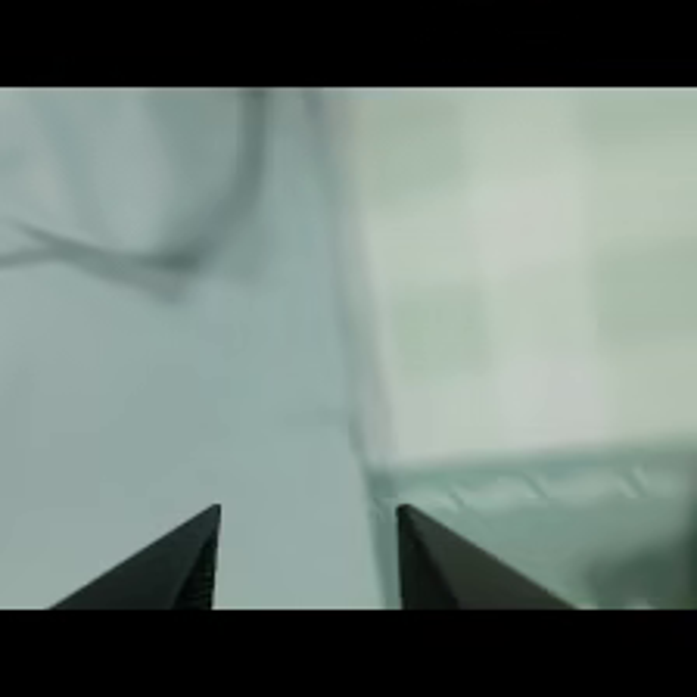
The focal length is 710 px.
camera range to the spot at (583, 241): 27 cm
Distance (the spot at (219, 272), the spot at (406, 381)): 11 cm
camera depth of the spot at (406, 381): 31 cm
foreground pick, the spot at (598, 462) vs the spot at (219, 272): The spot at (598, 462)
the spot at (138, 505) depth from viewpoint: 40 cm
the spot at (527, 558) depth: 31 cm
